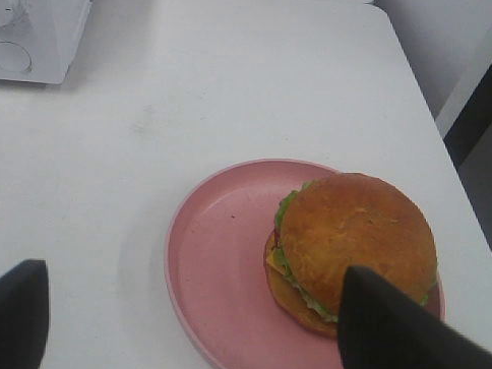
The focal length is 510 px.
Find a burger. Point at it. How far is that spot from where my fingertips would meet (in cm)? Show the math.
Where the fingertips would meet: pixel (201, 298), depth ≈ 12.0 cm
Burger: pixel (353, 246), depth ≈ 30.7 cm
Ahead = object depth - fingertip depth = 30.7 - 12.0 = 18.7 cm
Right of the fingertips ≈ 9.2 cm
Down from the fingertips ≈ 1.7 cm
Distance = sqrt(ahead^2 + right^2 + down^2) = sqrt(18.7^2 + 9.2^2 + 1.7^2) = 20.9 cm
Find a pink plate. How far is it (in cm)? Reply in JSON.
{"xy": [210, 275], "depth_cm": 38.6}
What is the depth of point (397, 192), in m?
0.34
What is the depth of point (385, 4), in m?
0.78
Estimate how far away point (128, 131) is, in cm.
49.8
